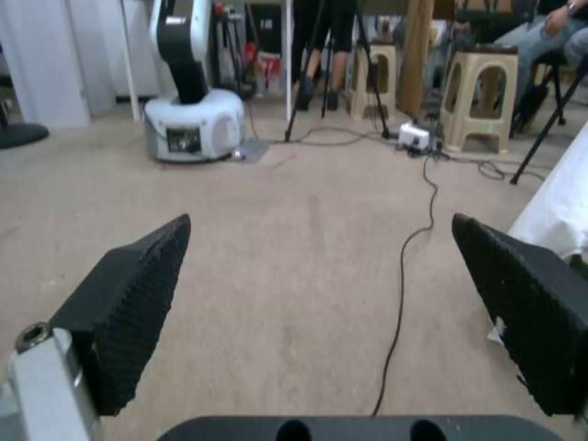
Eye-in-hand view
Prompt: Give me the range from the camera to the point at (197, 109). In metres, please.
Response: approximately 1.48 metres

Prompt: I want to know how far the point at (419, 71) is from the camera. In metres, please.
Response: approximately 2.35 metres

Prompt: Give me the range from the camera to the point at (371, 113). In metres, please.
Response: approximately 2.31 metres

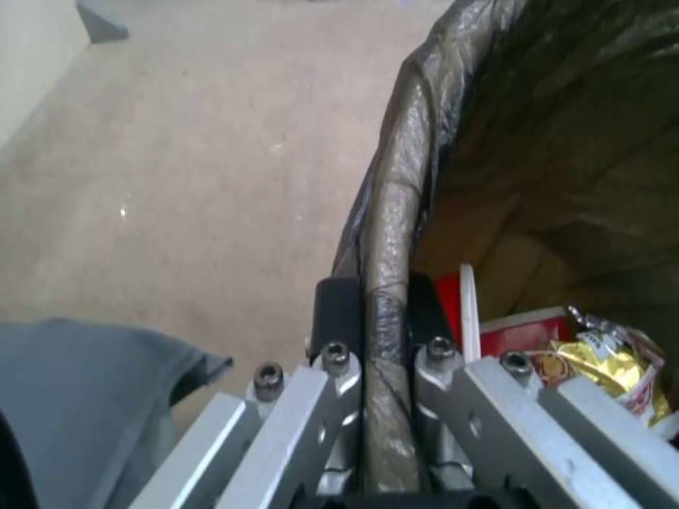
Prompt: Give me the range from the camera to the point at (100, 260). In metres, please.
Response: approximately 0.68 metres

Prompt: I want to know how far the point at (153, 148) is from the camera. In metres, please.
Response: approximately 0.86 metres

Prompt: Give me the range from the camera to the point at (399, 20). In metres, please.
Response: approximately 1.20 metres

